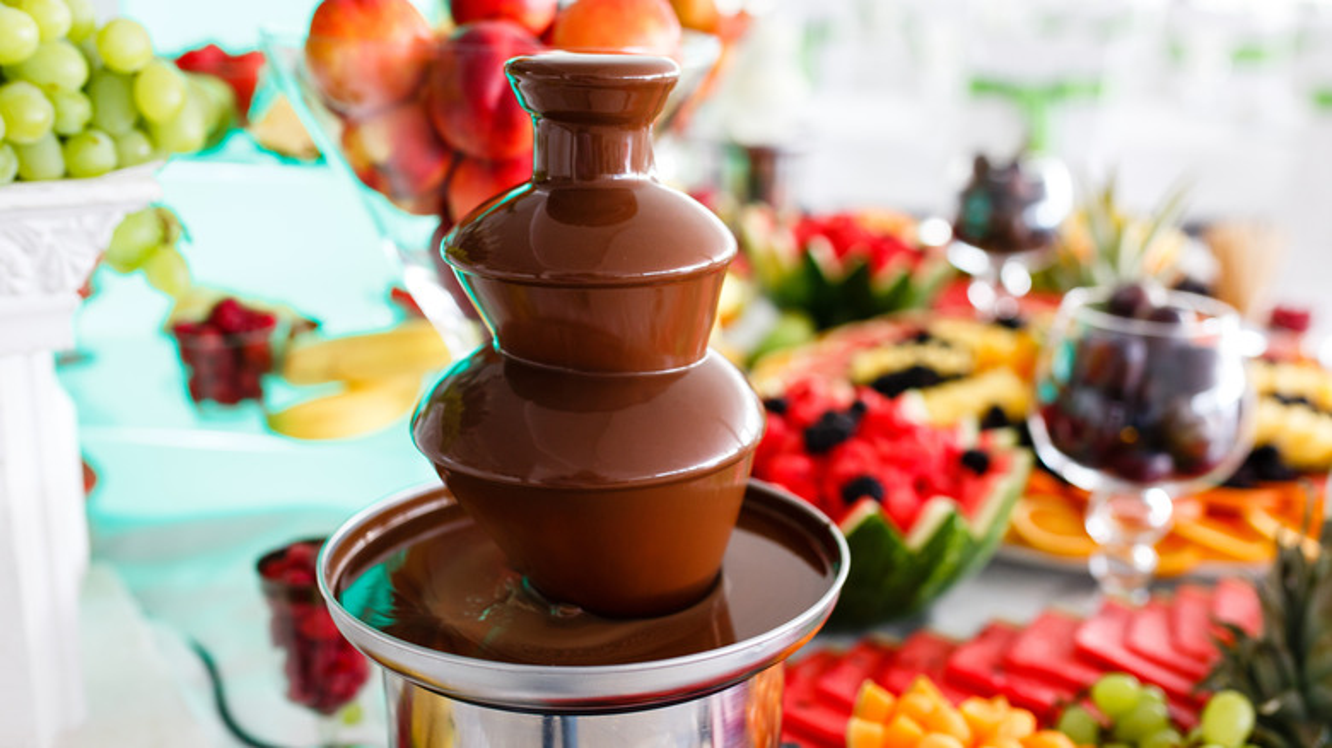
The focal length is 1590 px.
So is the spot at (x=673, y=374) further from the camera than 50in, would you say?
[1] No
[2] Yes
1

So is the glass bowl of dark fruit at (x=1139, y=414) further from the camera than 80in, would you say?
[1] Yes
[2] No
2

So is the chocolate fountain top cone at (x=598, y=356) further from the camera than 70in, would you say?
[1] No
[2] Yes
1

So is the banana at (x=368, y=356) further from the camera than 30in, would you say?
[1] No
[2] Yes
2

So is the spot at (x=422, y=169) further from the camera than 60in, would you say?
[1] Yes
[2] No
2

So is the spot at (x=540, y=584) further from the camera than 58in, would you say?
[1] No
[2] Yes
1

